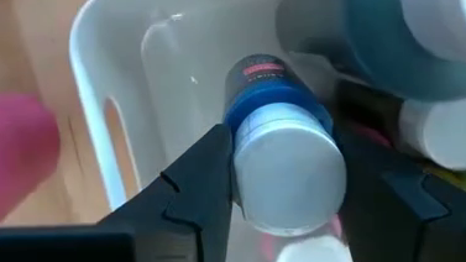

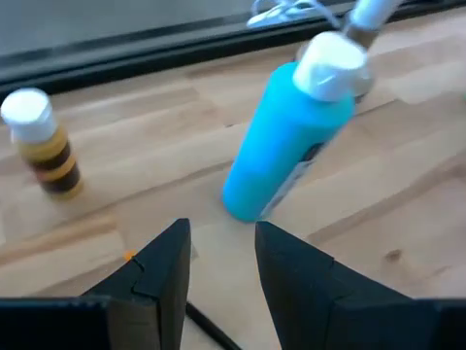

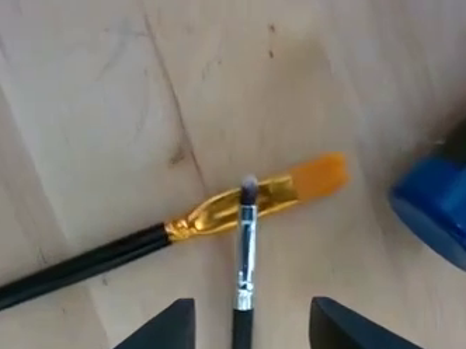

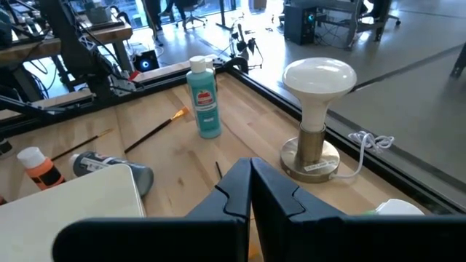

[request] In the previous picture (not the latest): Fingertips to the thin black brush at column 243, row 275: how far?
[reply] 2.7 centimeters
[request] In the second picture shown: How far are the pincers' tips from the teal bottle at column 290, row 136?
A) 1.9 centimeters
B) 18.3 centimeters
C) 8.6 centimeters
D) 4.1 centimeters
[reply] C
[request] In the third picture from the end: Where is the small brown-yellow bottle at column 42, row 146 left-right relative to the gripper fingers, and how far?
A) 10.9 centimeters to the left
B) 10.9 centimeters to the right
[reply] A
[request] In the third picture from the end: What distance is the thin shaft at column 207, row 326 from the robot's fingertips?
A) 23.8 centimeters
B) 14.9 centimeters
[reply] B
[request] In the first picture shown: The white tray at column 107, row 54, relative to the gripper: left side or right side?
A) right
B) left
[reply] B
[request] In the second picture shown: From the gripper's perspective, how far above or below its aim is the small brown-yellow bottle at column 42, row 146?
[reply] 0.6 centimeters up
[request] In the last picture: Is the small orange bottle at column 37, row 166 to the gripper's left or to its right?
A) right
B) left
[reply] B
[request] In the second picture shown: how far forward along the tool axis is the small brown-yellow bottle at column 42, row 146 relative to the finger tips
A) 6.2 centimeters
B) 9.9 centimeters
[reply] B
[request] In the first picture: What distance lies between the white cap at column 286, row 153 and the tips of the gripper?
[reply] 2.1 centimeters
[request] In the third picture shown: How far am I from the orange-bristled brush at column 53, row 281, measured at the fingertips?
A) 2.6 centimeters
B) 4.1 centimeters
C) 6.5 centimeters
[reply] C
